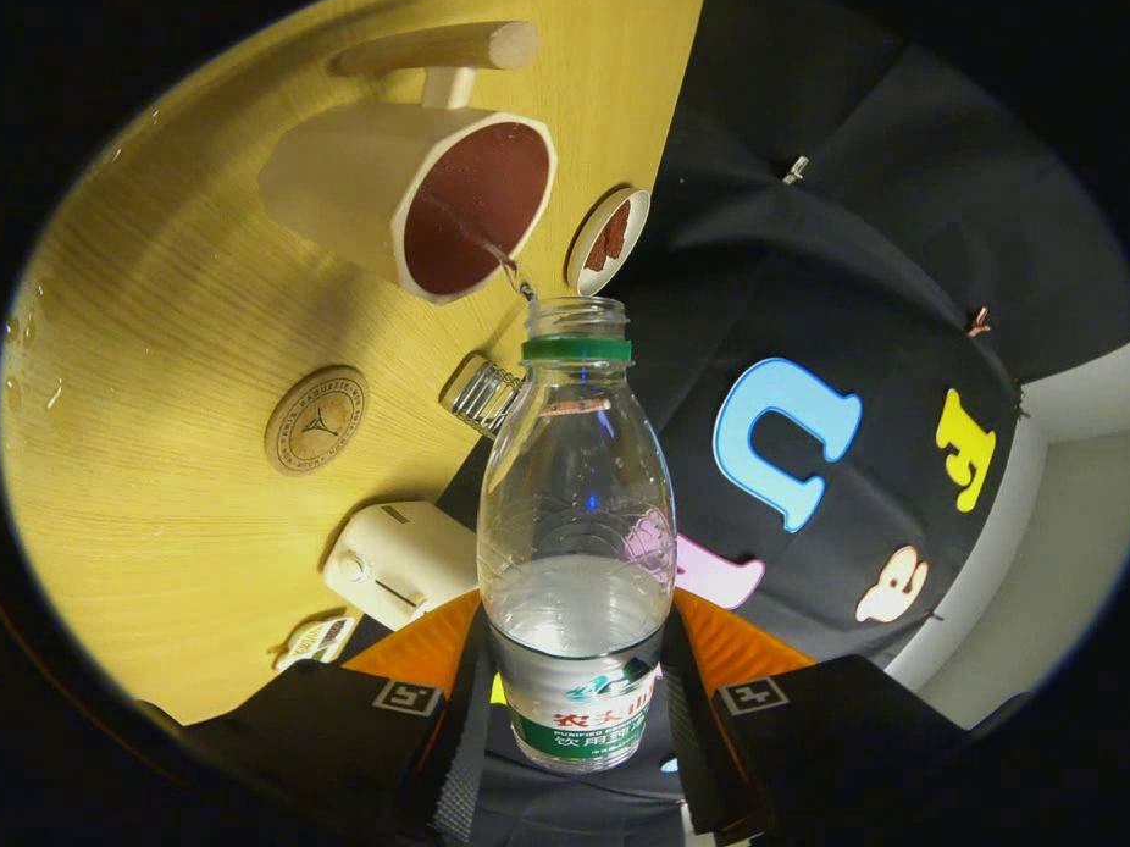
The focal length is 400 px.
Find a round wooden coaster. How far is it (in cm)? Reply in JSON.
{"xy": [319, 415], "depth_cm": 22.7}
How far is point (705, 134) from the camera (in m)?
0.708
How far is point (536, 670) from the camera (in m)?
0.090
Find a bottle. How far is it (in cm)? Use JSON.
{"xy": [579, 494], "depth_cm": 9.2}
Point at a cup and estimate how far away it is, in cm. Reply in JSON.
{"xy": [405, 183], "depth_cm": 7.5}
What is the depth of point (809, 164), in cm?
64.8
